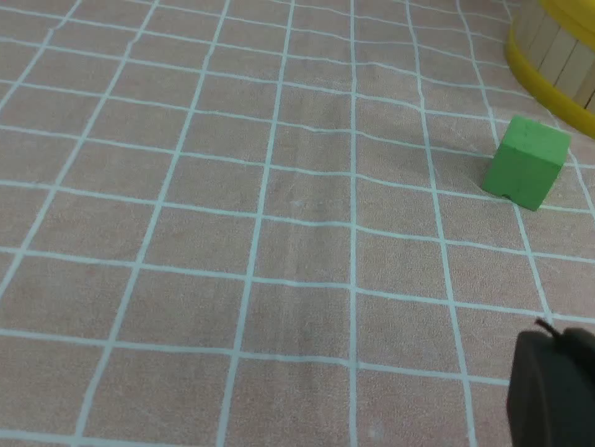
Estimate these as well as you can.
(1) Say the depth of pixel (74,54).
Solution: 36.5 centimeters.
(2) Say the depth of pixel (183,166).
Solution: 30.9 centimeters.
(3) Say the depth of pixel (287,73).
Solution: 38.5 centimeters.
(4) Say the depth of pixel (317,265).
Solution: 27.3 centimeters.
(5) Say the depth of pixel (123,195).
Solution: 28.8 centimeters.
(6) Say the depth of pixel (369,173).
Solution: 32.6 centimeters.
